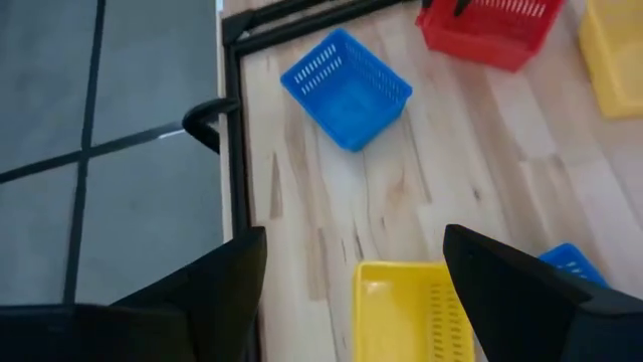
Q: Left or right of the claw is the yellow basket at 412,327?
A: right
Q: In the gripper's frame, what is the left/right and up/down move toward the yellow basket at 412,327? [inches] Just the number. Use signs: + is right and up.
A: [3.5, -8.7]
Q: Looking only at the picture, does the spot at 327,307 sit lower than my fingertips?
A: yes
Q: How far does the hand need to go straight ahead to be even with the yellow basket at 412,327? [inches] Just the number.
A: 7.6
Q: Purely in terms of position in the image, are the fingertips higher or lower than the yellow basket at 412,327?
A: higher
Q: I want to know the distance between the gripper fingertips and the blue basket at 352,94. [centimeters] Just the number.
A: 40.3
